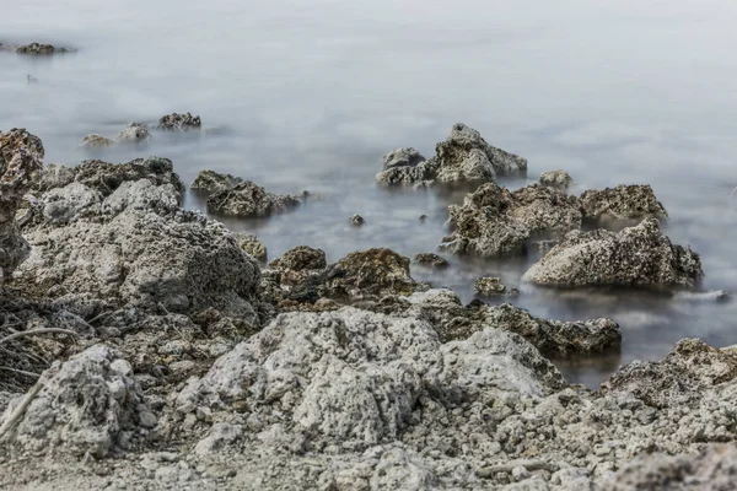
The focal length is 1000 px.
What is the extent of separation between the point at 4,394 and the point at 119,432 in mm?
766

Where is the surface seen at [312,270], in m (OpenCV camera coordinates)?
(-0.61, 0.28, 10.96)

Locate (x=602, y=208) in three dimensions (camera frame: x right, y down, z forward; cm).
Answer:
(316, -51, 1348)

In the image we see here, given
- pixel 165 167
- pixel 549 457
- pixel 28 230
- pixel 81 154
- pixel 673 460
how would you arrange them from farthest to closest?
pixel 81 154 → pixel 165 167 → pixel 28 230 → pixel 549 457 → pixel 673 460

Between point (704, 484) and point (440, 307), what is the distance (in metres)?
6.60

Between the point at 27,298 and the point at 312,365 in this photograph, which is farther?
the point at 27,298

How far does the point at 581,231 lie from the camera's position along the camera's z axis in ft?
42.5

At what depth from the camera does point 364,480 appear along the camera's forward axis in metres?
3.55

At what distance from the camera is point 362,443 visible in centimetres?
394

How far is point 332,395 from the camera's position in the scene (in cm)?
409

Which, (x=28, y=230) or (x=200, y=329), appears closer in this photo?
(x=200, y=329)

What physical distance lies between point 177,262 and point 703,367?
12.4ft

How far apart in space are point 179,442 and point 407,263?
22.1 ft

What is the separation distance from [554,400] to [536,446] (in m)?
0.39

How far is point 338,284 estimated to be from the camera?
10.1m

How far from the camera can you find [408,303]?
8742mm

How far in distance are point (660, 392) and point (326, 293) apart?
4374 mm

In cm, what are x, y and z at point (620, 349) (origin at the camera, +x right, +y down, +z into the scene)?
(238, 98, 940)

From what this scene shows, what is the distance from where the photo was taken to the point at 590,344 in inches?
355

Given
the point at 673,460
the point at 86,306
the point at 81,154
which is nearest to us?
the point at 673,460

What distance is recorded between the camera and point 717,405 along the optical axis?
407 cm

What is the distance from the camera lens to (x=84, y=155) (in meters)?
17.5

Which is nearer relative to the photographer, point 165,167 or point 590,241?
point 590,241
